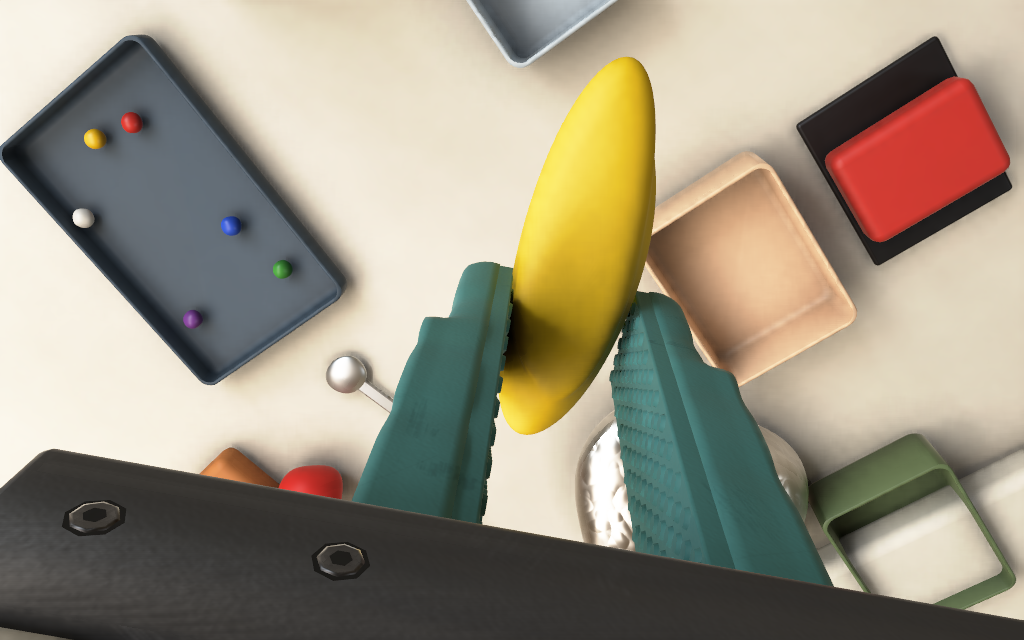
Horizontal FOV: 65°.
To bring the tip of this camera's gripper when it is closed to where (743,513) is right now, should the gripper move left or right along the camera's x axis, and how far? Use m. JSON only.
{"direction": "right", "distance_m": 0.018}

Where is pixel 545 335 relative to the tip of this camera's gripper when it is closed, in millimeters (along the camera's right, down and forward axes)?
(-5, 2, -19)

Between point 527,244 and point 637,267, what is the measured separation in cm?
2.4

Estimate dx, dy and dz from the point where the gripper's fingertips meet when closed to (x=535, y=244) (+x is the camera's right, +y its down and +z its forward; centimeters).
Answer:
(-0.7, -1.6, -2.5)

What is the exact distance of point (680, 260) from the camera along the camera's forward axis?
0.575 m

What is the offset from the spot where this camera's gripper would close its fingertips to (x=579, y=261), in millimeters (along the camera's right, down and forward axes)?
(2, -13, -25)

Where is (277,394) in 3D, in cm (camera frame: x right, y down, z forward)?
(-18.6, 5.9, 63.7)

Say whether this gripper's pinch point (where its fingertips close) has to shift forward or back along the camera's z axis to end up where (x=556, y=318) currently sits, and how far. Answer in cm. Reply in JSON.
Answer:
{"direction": "back", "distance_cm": 2.1}

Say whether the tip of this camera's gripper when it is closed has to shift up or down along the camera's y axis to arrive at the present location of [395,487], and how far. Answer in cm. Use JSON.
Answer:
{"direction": "down", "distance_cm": 1.9}

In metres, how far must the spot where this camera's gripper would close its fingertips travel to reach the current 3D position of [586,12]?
0.387

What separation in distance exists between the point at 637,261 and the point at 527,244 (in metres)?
0.023

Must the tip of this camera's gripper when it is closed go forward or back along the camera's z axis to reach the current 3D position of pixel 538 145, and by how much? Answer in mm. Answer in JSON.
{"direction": "forward", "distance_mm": 369}

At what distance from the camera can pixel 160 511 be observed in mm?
69

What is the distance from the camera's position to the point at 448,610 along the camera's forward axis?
64 millimetres

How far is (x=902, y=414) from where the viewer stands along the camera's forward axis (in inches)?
24.14

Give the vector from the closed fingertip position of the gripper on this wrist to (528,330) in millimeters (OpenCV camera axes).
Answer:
(-9, 1, -20)

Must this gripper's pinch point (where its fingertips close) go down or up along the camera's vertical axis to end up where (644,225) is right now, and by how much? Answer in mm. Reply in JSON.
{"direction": "up", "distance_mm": 20}

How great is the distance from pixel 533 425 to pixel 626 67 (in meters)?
0.080

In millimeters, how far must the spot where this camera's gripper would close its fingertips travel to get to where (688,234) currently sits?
404

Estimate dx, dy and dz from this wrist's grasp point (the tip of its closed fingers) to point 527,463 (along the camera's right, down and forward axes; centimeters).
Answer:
(0.1, 11.4, 46.2)
